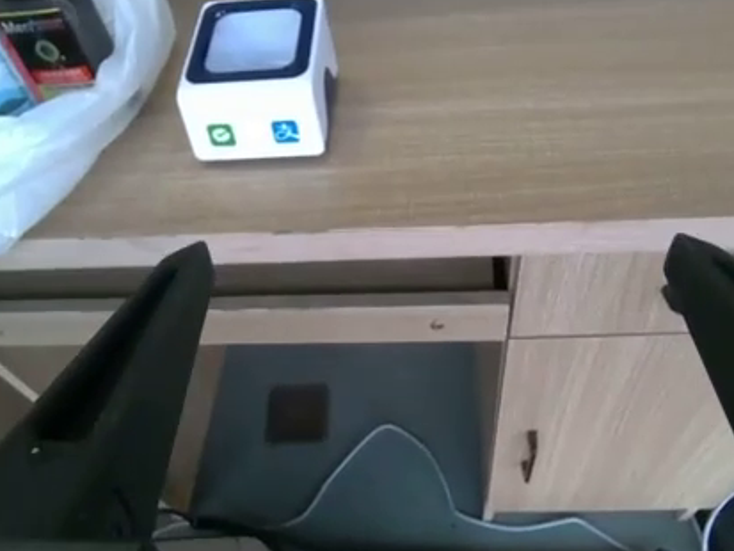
How far does the spot at (x=708, y=409) sit from the spot at (x=418, y=527) in cm?
=> They're about 55.7 centimeters apart.
Estimate the real-world distance between the spot at (x=672, y=22) and the spot at (x=438, y=464). Give it in cm.
=> My estimate is 79.7 centimeters.
I'd like the distance from the camera to the spot at (x=708, y=409). Give it in cm.
=> Approximately 59.7 centimeters.
Estimate the camera's range to the spot at (x=418, y=527). Give it in cm.
=> Estimated at 98.6 centimeters.
Find the distance between the spot at (x=324, y=434) and the camera. Give it in cm.
=> Maybe 109.0 centimeters.
What distance separates the spot at (x=486, y=276) from the spot at (x=278, y=301) in cm?
=> About 16.7 centimeters apart.
Give me the depth of the spot at (x=438, y=464). Give it in cm.
=> About 104.2 centimeters.
